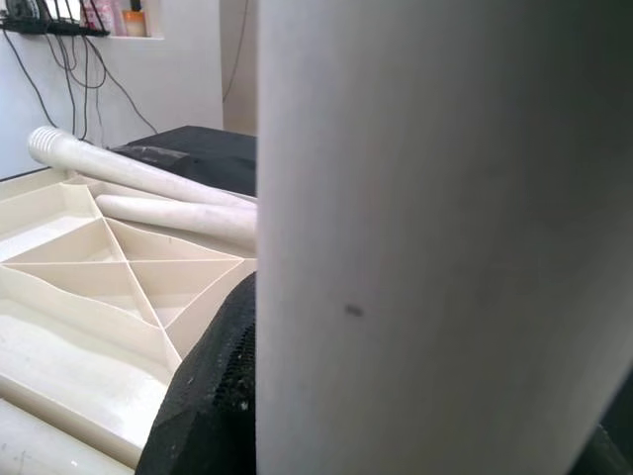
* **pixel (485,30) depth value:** 3.8 cm
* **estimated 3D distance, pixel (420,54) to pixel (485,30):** 0.6 cm
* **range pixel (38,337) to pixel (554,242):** 25.7 cm
